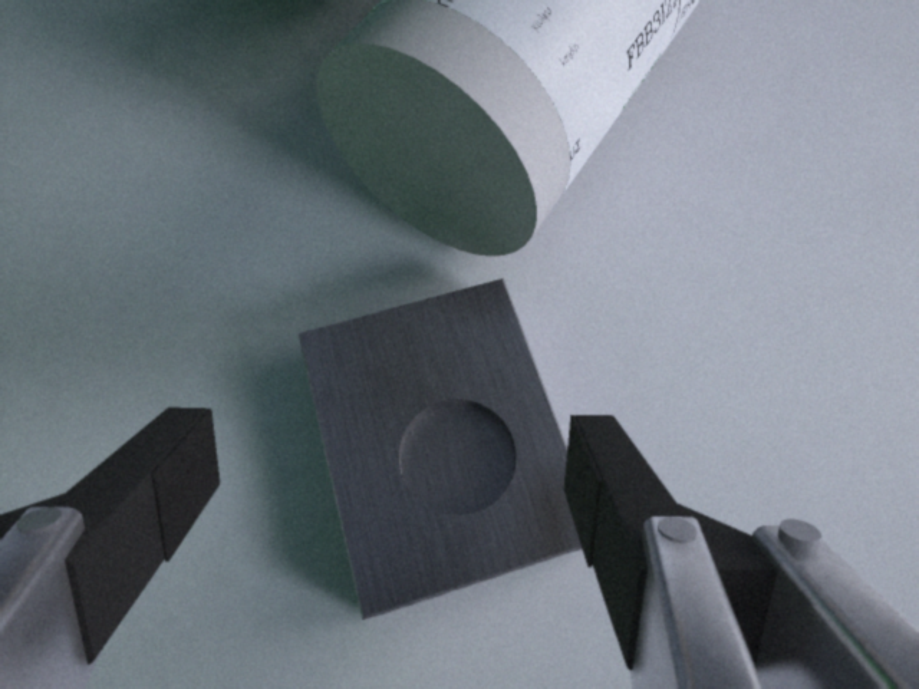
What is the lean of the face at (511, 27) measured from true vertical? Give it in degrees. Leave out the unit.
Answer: 70
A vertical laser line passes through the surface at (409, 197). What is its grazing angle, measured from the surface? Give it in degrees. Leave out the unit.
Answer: 0
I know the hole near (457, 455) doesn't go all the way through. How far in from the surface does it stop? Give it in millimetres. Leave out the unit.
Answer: 5
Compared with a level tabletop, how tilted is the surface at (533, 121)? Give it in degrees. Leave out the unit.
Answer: 47
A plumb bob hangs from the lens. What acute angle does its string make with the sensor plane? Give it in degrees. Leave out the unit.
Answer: 67
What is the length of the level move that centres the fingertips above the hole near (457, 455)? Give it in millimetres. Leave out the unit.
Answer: 13
